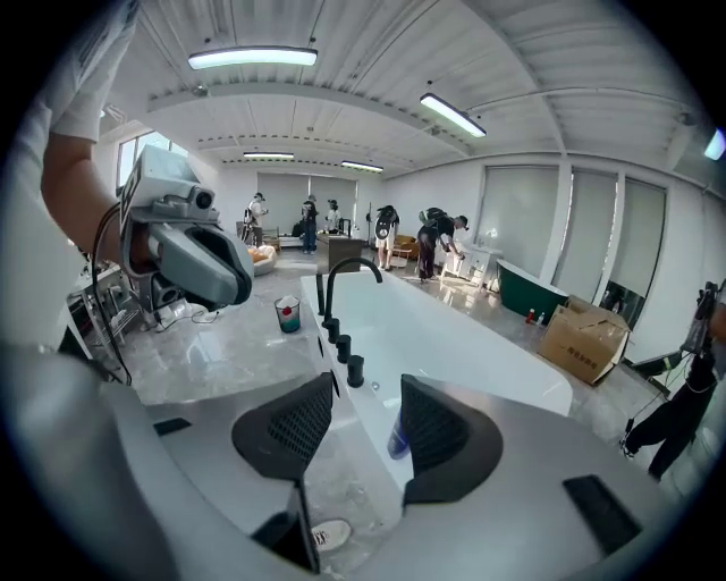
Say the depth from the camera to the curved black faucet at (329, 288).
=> approximately 65 centimeters
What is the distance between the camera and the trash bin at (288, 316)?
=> approximately 150 centimeters
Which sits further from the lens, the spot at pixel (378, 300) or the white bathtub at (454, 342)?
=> the spot at pixel (378, 300)
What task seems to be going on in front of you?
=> Handling an item at a bathtub with grippers
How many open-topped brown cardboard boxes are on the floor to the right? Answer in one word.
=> One
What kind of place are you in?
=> You are in a large, bright indoor room with a white ceiling and a shiny grey floor.
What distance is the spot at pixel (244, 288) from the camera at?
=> approximately 14 centimeters
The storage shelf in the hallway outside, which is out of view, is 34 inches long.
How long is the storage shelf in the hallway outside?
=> The storage shelf in the hallway outside is 34 inches long.
